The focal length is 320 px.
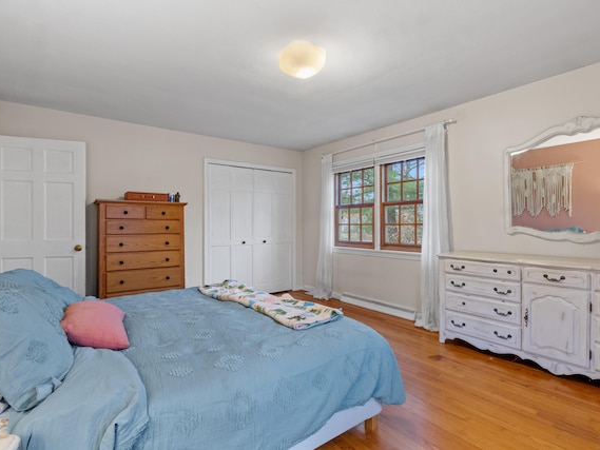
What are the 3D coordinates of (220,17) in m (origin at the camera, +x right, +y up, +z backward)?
(-0.49, 1.28, -1.95)

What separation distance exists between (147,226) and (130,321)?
1832 millimetres

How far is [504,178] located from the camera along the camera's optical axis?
3146mm

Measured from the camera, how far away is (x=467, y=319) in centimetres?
299

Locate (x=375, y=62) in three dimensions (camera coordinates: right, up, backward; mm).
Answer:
(594, 1275, -2496)

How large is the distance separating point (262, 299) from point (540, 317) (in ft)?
7.28

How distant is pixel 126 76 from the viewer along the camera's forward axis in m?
2.70

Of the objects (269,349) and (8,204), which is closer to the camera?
(269,349)

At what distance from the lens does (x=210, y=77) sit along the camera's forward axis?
108 inches

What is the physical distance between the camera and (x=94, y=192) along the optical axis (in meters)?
3.70

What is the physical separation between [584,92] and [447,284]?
1.98 meters

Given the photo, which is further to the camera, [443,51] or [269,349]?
[443,51]

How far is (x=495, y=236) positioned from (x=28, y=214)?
15.3 ft

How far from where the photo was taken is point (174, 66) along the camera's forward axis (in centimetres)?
254

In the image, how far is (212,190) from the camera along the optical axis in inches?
182

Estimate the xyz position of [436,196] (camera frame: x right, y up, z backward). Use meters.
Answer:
(1.53, 0.32, -3.58)

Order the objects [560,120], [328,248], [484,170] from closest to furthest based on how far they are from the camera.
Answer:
[560,120]
[484,170]
[328,248]

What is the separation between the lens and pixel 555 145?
9.33ft

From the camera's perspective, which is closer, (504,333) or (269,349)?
(269,349)

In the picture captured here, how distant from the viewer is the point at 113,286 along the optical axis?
10.7 feet

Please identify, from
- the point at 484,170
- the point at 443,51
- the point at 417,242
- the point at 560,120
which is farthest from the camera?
the point at 417,242

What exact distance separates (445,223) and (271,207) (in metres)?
2.73

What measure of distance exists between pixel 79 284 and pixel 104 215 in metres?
0.77
